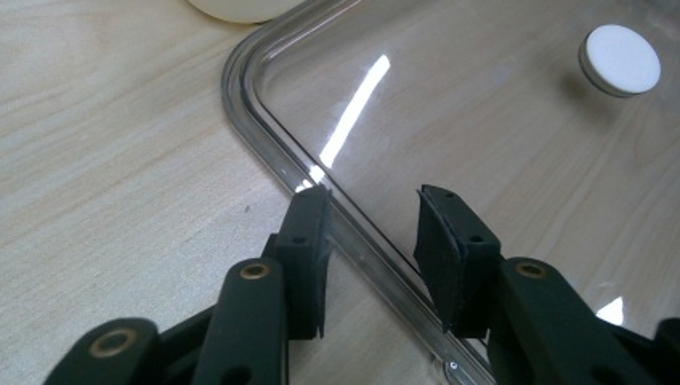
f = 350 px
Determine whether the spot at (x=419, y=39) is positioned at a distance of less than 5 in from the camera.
no
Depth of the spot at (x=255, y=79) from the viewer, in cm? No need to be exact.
13 cm
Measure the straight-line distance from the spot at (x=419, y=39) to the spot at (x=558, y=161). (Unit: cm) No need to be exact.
8 cm
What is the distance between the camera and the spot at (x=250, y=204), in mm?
114 mm
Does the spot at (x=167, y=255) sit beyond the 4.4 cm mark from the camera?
yes
